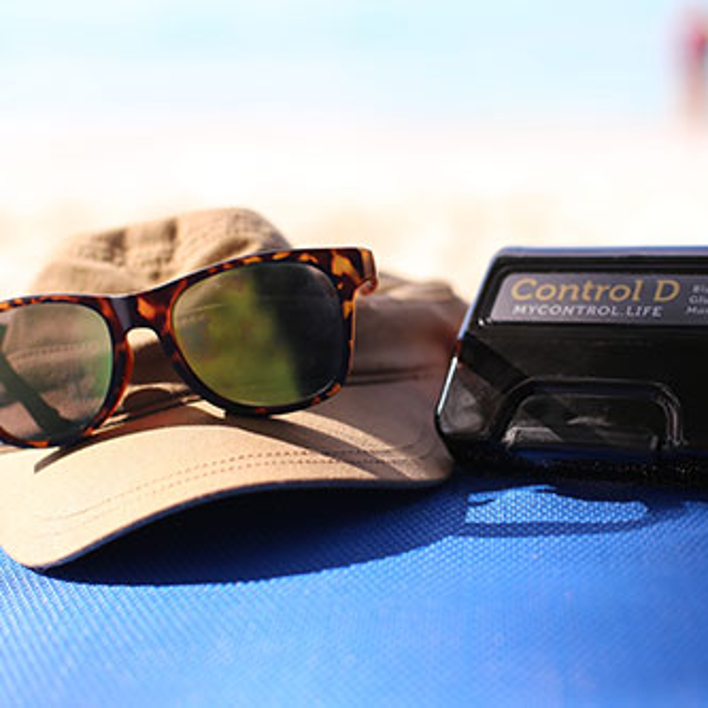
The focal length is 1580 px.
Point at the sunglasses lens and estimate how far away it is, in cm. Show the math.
Location: (262, 332)
Edge pixels: (173, 326), (343, 341)
Size in the image = sqrt((343 - 173)**2 + (341 - 326)**2) = 171 px
True size ~ 5.9 cm
Distance from the camera = focal length * true size / size in the image = 1580 * 5.9 / 171 = 54.5 cm
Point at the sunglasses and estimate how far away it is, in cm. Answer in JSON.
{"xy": [194, 326], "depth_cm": 54.2}
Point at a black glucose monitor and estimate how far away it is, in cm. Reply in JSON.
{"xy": [632, 360], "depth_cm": 51.7}
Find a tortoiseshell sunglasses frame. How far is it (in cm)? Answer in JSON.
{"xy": [160, 322], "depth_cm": 54.2}
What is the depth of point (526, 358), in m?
0.534
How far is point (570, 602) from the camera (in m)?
0.459
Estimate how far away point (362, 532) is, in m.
0.504
